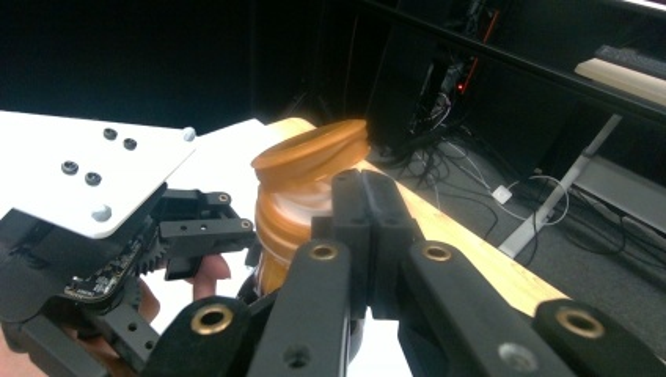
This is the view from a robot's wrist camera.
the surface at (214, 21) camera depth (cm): 110.5
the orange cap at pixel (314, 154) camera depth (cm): 9.9
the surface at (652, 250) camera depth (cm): 156.2
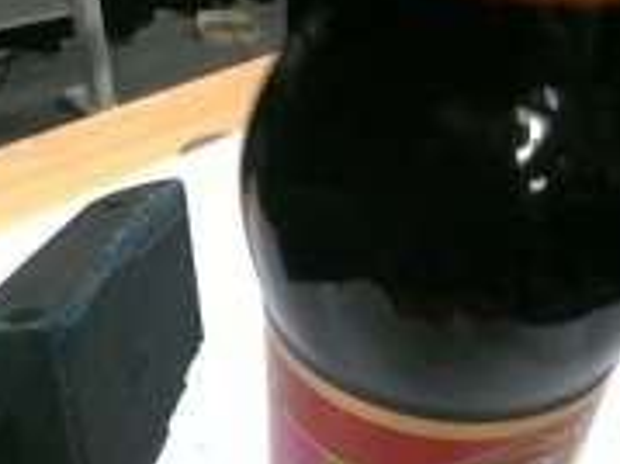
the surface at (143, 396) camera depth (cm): 9.0
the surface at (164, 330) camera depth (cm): 9.6
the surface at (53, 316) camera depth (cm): 7.4
